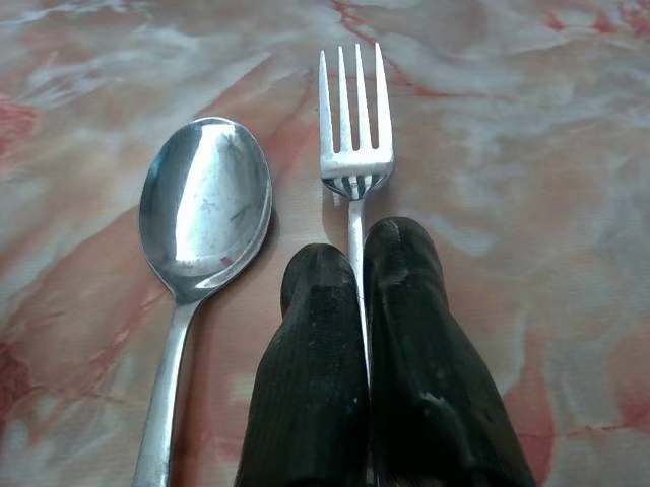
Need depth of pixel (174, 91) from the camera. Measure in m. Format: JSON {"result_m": 0.174}
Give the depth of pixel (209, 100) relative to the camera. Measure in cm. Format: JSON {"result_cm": 16.9}
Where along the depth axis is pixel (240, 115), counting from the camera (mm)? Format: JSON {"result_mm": 163}
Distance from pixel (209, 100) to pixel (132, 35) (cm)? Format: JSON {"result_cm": 7.5}
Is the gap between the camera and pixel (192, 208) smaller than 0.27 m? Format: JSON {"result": true}
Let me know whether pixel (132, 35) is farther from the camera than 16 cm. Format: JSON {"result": true}
